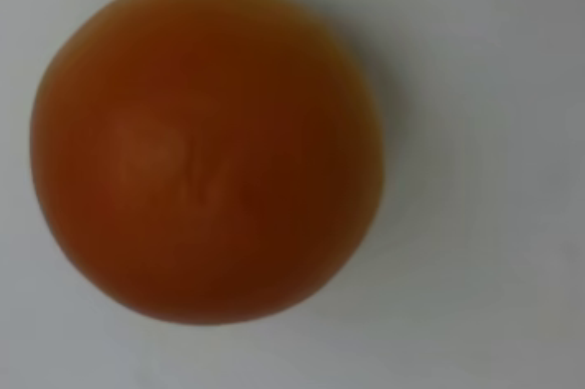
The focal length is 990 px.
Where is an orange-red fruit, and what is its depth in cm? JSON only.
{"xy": [206, 149], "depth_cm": 16.0}
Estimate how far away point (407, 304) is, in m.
0.21
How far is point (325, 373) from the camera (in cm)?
22.1
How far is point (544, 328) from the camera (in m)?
0.21
